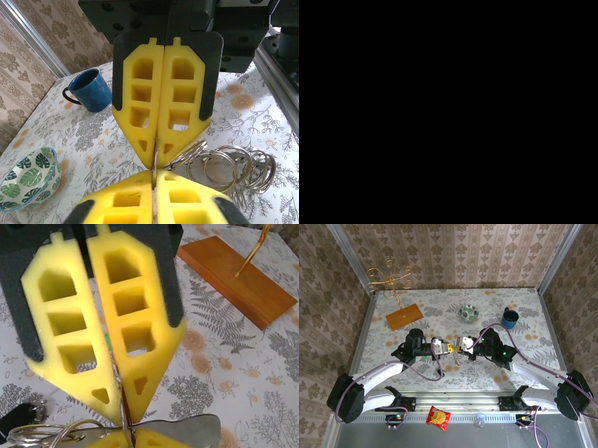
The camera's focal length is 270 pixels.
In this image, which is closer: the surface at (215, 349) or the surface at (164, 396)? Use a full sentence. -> Comparing the surface at (215, 349) with the surface at (164, 396), the nearer to the camera is the surface at (164, 396).
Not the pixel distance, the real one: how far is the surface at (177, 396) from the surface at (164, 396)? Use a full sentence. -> In the real scene, the surface at (177, 396) and the surface at (164, 396) are separated by 1.6 centimeters, point to point.
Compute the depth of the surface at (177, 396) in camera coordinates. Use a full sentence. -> The distance from the camera to the surface at (177, 396) comes out to 33.0 centimeters.
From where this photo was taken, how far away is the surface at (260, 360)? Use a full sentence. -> The distance from the camera to the surface at (260, 360) comes out to 41.5 centimeters.
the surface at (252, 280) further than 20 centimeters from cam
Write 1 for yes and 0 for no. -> 1
